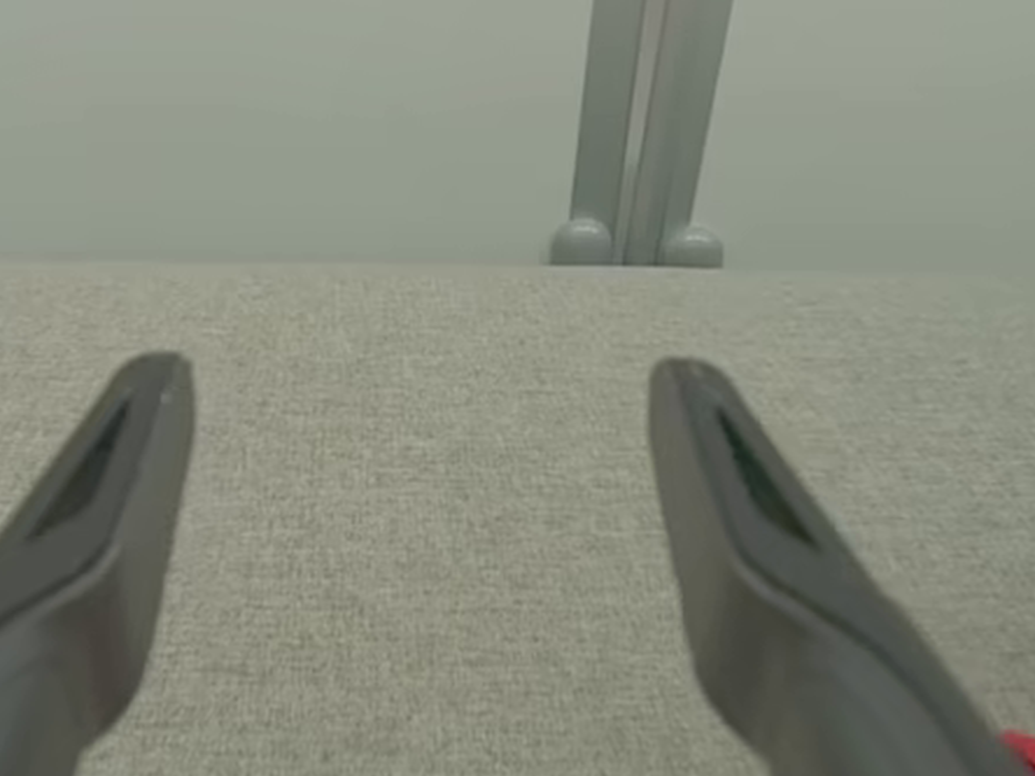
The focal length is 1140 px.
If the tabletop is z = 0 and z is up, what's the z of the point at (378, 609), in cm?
0.0 centimeters.
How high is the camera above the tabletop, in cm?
18.2 centimeters.
